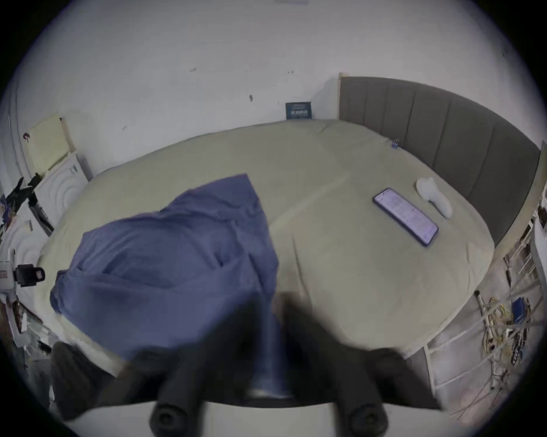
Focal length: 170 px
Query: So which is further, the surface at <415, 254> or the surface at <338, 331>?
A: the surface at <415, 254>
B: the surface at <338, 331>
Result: A: the surface at <415, 254>
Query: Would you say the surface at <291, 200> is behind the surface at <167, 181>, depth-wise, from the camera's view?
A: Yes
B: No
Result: B: No
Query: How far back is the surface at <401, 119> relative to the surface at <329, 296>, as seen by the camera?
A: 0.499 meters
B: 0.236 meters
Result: B: 0.236 meters
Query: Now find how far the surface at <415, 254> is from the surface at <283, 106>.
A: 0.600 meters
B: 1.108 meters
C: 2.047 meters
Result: B: 1.108 meters
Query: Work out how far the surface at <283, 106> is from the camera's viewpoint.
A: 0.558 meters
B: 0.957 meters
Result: B: 0.957 meters
